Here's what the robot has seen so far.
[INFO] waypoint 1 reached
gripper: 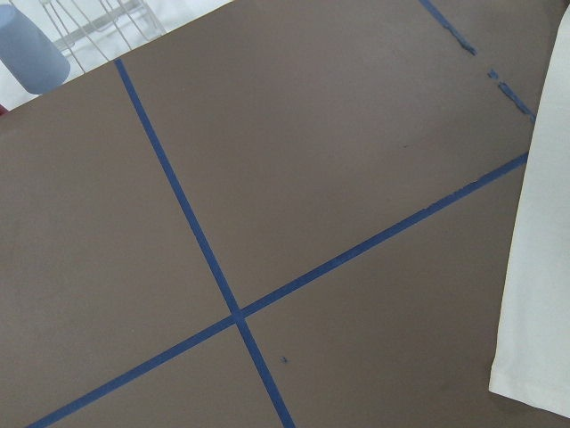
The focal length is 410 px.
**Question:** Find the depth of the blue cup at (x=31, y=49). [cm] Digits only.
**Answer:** 60.0

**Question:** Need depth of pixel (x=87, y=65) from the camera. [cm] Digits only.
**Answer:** 69.4

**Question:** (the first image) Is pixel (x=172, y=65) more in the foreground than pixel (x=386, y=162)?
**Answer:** no

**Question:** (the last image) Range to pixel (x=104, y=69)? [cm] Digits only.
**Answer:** 57.3

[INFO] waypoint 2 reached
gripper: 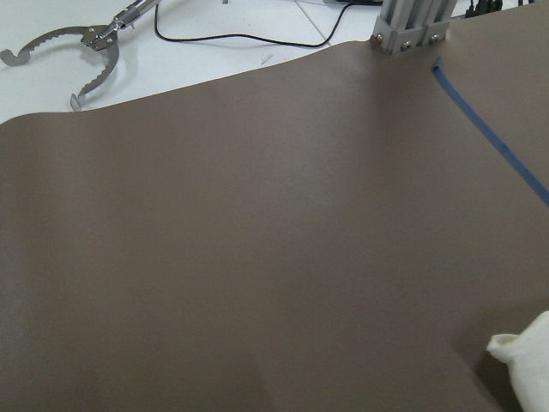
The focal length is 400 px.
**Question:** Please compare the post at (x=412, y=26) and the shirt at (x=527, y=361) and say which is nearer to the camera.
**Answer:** shirt

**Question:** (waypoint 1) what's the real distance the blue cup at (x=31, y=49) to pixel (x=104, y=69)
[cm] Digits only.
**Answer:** 12.8

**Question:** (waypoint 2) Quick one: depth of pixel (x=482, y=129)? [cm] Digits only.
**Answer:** 33.8

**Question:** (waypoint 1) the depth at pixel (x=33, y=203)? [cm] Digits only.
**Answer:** 51.0

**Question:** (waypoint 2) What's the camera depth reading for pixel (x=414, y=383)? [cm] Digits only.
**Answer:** 22.7

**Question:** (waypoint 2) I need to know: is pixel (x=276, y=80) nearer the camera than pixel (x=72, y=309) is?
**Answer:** no

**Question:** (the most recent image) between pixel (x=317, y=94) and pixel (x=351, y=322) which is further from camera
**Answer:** pixel (x=317, y=94)

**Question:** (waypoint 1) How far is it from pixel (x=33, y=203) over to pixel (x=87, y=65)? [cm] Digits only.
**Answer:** 30.1

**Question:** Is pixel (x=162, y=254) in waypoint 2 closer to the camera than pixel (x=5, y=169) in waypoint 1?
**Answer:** yes

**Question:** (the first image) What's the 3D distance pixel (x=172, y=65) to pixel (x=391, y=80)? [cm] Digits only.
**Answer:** 29.1

